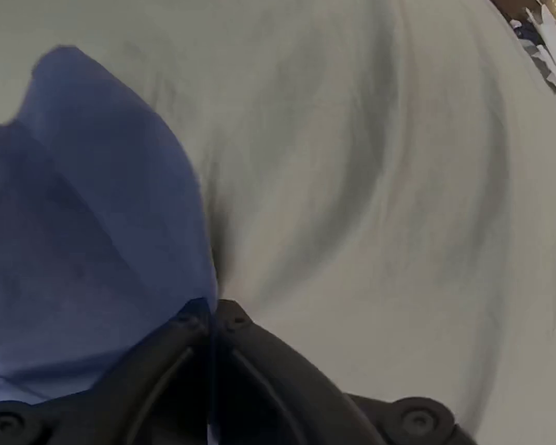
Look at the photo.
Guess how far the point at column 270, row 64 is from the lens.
Approximately 5.8 in.

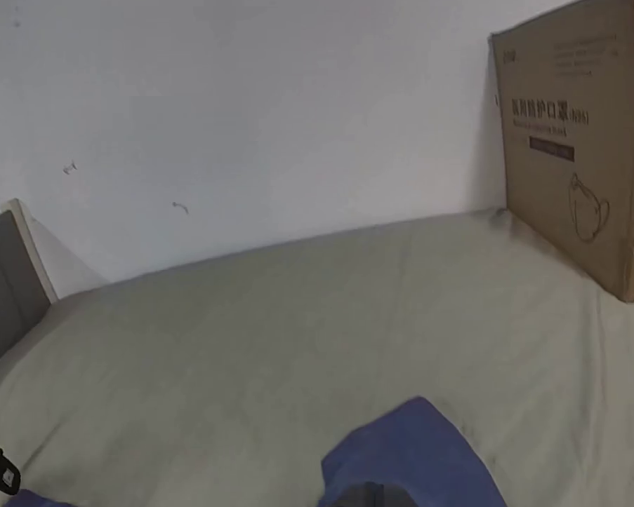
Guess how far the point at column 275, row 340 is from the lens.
Approximately 24.5 in.

